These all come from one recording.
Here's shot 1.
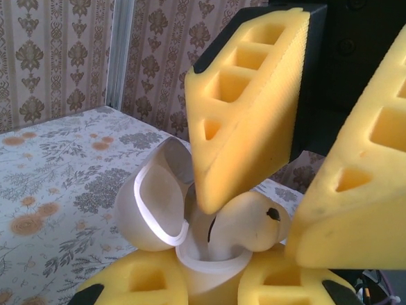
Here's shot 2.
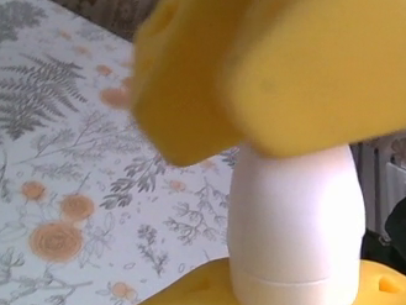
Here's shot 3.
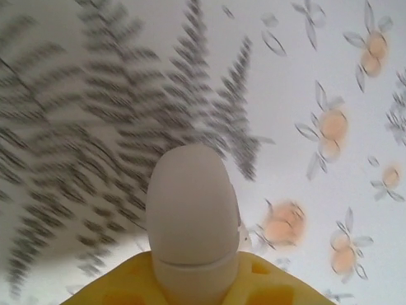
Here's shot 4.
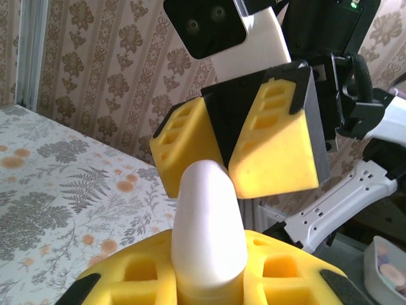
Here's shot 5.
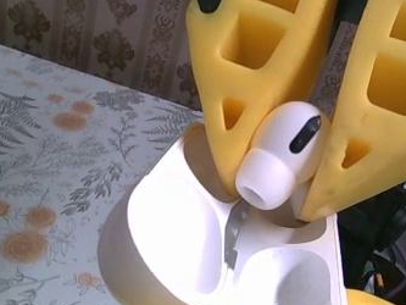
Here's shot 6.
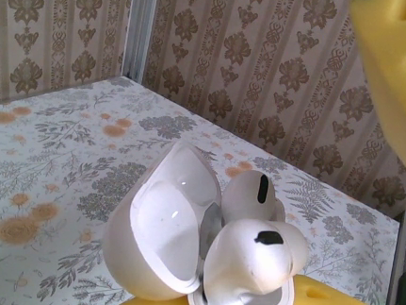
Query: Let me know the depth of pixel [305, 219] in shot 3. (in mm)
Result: Estimated at 132mm.
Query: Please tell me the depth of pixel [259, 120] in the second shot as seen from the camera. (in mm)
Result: I'd say 63mm.
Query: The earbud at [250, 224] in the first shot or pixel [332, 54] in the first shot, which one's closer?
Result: The earbud at [250, 224] in the first shot is in front.
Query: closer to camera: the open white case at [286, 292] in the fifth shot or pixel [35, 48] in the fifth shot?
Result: Should be the open white case at [286, 292] in the fifth shot.
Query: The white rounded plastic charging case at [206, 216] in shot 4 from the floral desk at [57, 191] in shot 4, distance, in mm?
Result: Best guess: 544mm.
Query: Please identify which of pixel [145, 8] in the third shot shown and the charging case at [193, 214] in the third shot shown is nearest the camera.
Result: Should be the charging case at [193, 214] in the third shot shown.
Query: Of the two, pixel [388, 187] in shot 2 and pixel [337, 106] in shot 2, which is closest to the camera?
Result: Should be pixel [337, 106] in shot 2.
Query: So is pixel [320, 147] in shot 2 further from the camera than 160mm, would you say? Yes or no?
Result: no
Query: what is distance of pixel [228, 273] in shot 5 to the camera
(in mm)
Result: Its depth is about 80mm.
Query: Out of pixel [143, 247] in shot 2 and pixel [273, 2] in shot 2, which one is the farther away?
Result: My answer is pixel [143, 247] in shot 2.
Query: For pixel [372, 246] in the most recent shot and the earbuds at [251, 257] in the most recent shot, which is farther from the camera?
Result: I'd go with pixel [372, 246] in the most recent shot.
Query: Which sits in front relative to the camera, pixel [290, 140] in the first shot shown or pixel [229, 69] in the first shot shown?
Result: Pixel [229, 69] in the first shot shown is nearer.
